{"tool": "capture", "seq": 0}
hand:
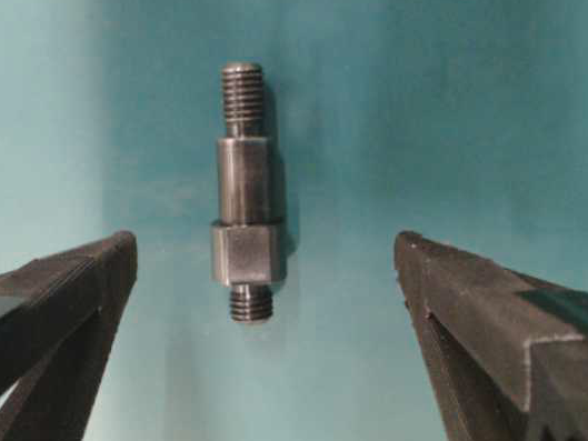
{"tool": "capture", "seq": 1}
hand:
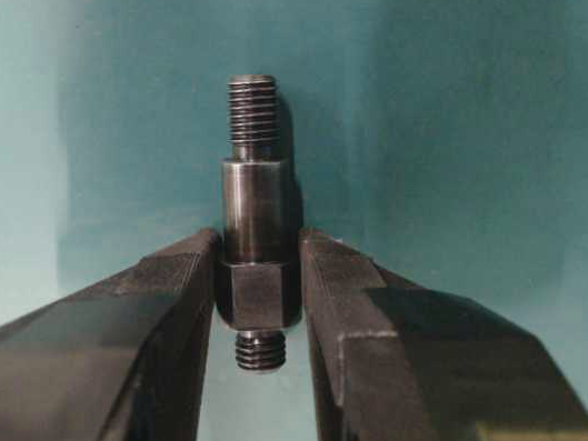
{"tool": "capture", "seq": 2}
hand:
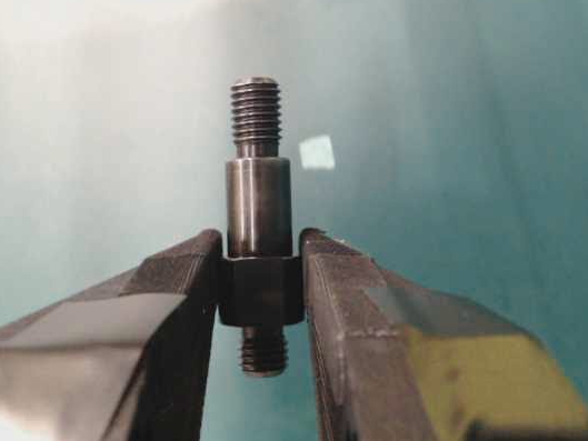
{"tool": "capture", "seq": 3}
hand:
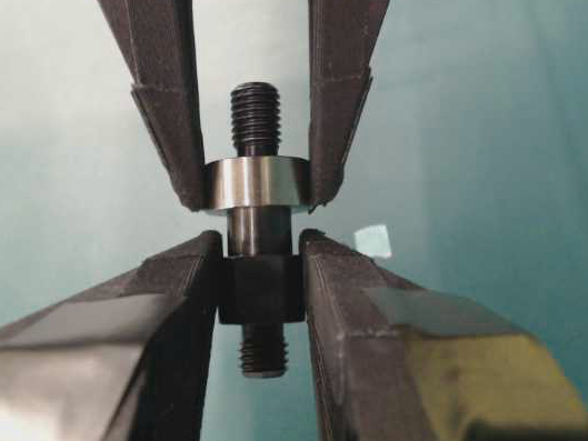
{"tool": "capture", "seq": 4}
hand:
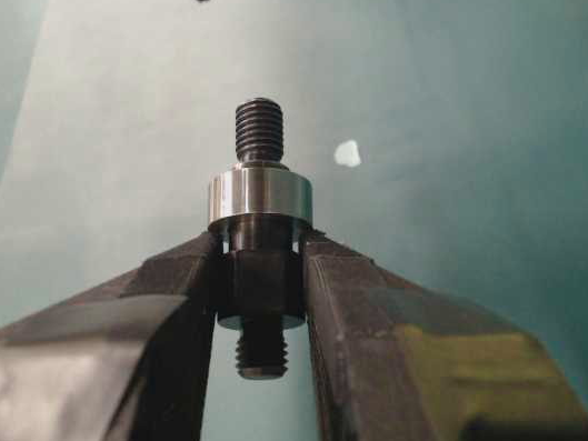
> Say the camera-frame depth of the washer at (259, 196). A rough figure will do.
Estimated at 16cm.
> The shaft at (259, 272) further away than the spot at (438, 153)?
No
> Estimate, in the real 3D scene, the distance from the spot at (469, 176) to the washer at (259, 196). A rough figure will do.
It comes to 17cm.
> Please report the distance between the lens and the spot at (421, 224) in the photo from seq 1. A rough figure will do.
It's about 15cm away.
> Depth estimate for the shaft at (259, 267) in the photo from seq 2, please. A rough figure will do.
It's about 15cm away.
